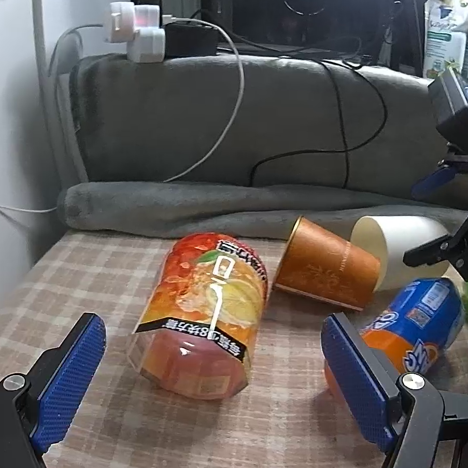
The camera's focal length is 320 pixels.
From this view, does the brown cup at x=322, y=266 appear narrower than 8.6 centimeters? Yes.
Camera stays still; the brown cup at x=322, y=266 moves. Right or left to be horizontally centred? Left.
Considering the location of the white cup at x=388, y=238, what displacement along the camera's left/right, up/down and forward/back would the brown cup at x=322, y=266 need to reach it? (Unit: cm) 6.3 centimeters right, then 2.2 centimeters up, then 0.1 centimeters forward.
